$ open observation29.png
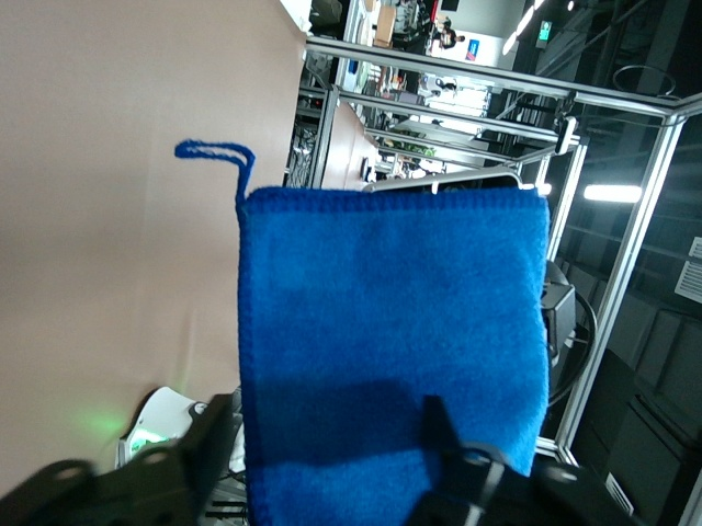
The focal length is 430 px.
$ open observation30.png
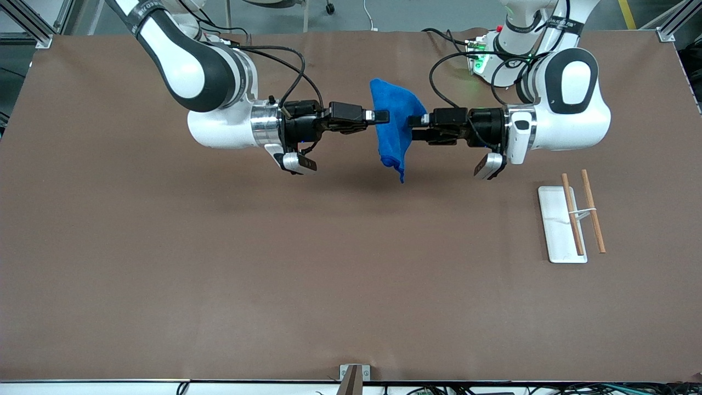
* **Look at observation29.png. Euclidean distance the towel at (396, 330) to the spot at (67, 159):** 56.5 cm
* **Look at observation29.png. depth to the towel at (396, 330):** 15.3 cm
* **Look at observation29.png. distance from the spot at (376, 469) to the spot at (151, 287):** 72.4 cm
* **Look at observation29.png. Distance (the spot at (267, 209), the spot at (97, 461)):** 78.2 cm
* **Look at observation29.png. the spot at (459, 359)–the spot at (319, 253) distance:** 6.3 cm
